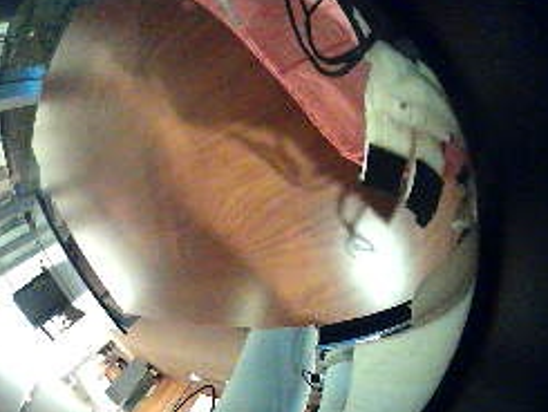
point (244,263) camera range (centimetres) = 17
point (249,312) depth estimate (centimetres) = 19
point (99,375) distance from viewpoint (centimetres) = 182
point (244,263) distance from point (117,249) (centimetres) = 23
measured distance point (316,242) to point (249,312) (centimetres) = 12
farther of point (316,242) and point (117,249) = point (117,249)
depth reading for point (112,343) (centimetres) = 297
